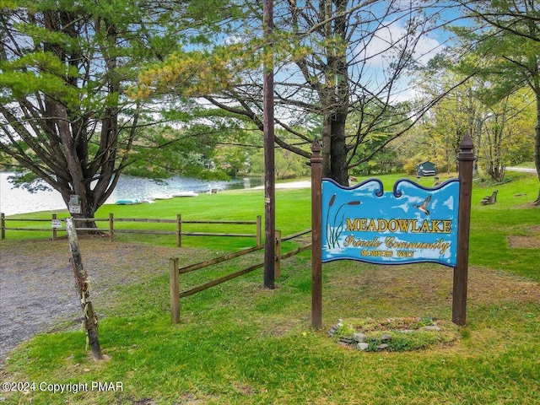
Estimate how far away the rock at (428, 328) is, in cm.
414.5
